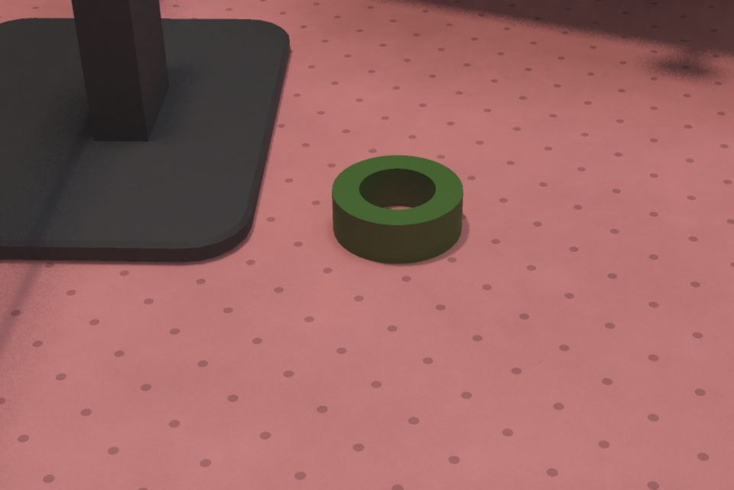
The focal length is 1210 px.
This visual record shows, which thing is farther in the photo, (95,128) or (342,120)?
(342,120)

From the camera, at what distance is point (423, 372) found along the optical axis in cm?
43.5

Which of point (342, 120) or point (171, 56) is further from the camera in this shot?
point (171, 56)

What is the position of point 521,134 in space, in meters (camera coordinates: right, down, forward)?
(0.073, -0.053, 0.576)

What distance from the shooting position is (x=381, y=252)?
0.49m

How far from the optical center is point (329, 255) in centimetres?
49.6

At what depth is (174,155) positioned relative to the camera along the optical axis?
1.786 ft

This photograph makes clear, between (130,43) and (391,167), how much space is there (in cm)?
12.7

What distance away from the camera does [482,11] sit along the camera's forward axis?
2.273 feet

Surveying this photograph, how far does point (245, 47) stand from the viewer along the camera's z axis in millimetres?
636

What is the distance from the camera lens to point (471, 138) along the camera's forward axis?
57.3cm

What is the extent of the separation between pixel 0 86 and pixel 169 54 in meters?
0.09

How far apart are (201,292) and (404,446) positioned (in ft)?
0.38

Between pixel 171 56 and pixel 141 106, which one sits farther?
pixel 171 56

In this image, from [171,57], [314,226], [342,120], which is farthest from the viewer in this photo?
[171,57]

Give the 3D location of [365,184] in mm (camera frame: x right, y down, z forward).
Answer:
(-1, -26, 510)

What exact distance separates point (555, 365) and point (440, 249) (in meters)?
0.08

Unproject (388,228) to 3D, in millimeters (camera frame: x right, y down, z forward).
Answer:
(8, -7, 481)

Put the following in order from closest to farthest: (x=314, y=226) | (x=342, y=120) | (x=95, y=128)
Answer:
(x=314, y=226), (x=95, y=128), (x=342, y=120)

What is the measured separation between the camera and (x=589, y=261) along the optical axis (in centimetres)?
49.0

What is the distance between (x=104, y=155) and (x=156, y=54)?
58 mm

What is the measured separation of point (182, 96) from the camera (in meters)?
0.59

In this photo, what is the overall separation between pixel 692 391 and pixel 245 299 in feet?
0.56
